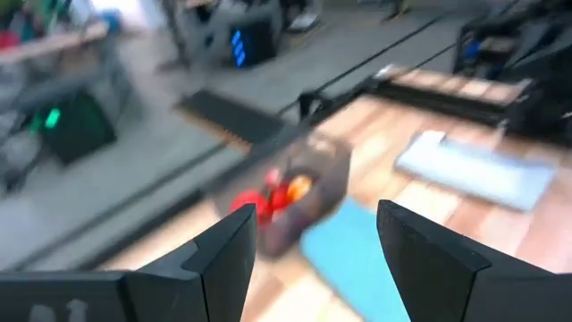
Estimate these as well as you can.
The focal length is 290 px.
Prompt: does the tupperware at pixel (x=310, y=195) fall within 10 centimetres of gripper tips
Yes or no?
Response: No

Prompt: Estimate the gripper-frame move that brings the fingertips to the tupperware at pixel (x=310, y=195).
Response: Right by 1.7 centimetres, down by 11.2 centimetres and forward by 24.5 centimetres

